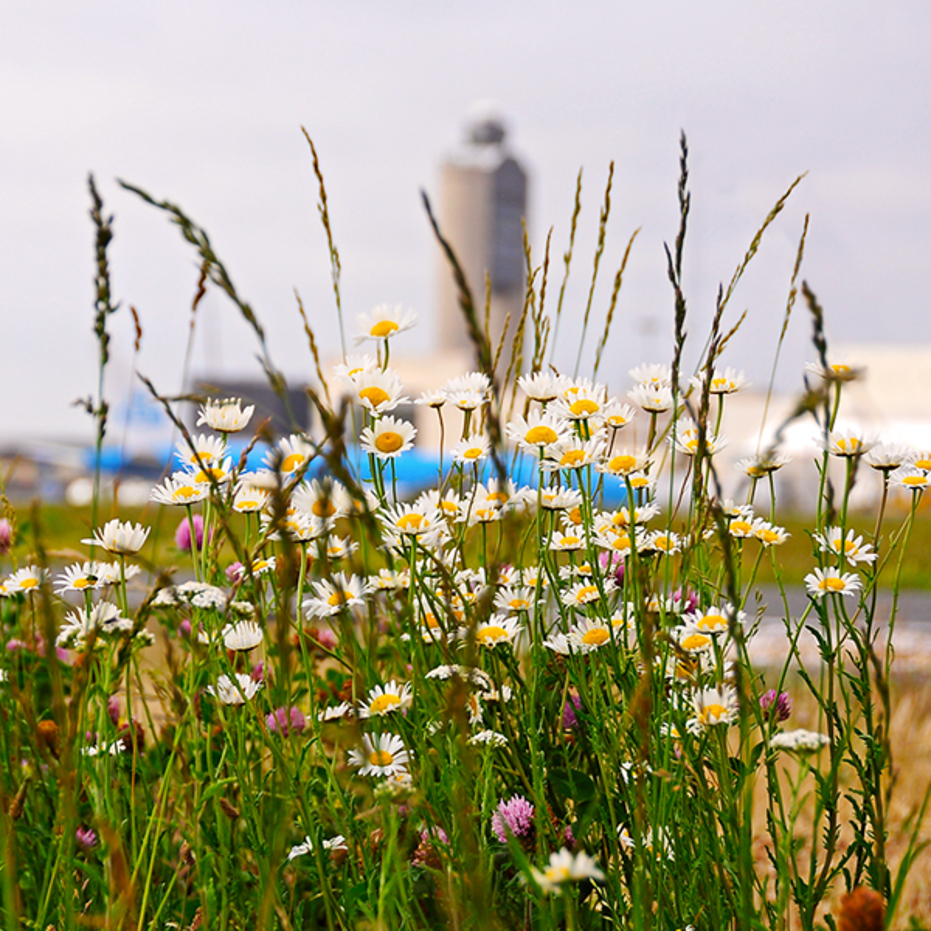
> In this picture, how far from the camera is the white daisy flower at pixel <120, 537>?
108.8 cm
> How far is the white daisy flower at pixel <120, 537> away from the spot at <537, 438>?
31.0 cm
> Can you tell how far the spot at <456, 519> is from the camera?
119.9 cm
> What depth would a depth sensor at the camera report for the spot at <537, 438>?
115.1 cm
